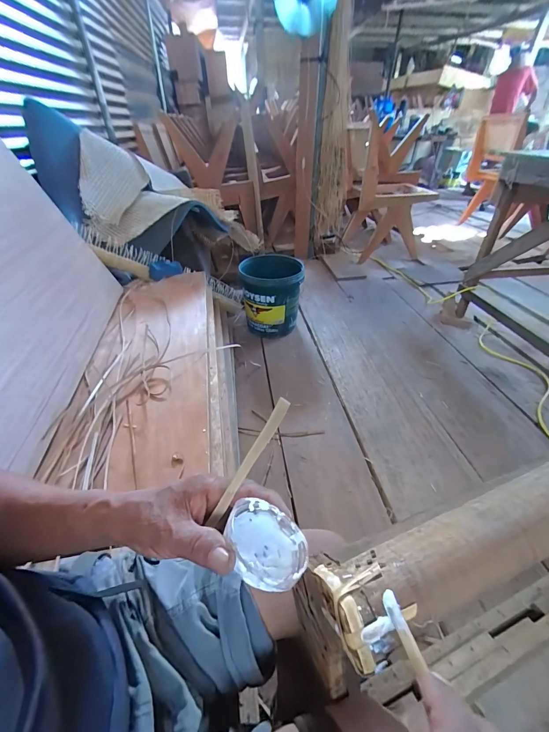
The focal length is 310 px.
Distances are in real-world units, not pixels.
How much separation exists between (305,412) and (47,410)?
796mm

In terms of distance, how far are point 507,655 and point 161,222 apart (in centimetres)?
158.8

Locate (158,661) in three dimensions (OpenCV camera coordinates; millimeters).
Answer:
(-114, 291, 305)

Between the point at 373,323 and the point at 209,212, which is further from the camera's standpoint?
the point at 373,323

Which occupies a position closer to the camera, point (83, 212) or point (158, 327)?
point (158, 327)

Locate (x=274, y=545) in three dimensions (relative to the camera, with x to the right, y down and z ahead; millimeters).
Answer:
(0, 142, 245)

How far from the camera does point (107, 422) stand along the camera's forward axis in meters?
0.727

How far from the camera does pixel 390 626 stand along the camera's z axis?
17.9cm

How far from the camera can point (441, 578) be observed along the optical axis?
19.5 centimetres

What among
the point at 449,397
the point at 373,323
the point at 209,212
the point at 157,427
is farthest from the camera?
the point at 373,323

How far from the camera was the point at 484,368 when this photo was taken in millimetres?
1393

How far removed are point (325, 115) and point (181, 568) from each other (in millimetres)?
2699

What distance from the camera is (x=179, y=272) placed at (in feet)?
4.542

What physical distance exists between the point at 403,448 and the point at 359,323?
0.892 meters

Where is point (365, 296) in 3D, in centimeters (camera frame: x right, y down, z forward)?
(56.9, -43.4, 193.9)

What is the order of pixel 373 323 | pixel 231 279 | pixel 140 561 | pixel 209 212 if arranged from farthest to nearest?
pixel 231 279, pixel 373 323, pixel 209 212, pixel 140 561

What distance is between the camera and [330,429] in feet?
3.675

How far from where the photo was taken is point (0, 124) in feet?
4.080

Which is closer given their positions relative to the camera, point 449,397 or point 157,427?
point 157,427

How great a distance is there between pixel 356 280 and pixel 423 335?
73.8 centimetres

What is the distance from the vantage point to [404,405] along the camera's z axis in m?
1.175

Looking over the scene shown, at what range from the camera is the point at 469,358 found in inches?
56.84

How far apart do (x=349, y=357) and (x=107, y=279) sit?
41.64 inches
